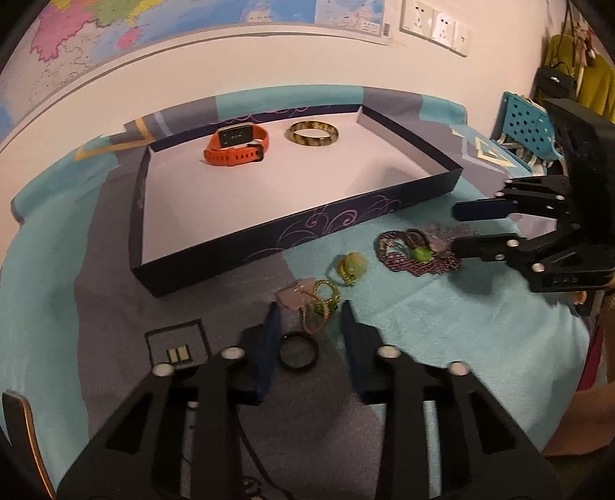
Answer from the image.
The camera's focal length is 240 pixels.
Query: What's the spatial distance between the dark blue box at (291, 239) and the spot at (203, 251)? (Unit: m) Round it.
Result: roughly 0.06m
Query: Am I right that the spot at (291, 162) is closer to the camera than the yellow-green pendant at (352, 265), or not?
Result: nope
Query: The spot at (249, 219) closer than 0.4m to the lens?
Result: yep
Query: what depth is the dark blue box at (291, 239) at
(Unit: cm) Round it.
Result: roughly 15cm
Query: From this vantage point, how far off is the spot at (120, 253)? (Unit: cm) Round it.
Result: roughly 14cm
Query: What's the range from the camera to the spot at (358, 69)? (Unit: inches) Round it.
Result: roughly 13in
